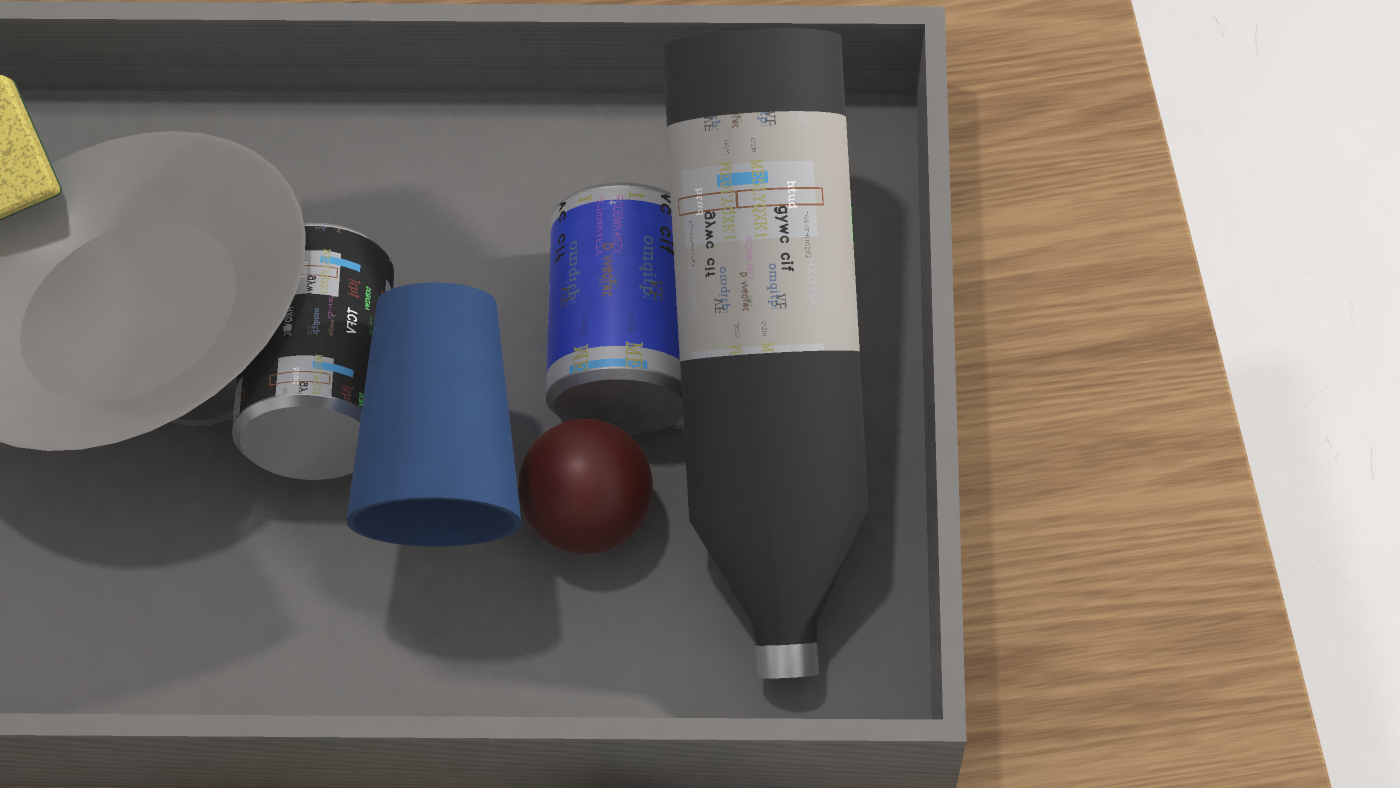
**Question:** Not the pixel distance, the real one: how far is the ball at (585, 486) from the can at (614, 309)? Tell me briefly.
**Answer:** About 0.09 m apart.

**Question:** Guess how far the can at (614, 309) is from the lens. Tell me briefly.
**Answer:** That's 1.62 m.

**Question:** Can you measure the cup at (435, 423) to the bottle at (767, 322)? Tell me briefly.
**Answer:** roughly 0.17 m

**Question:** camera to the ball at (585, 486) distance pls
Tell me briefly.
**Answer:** 1.59 m or so.

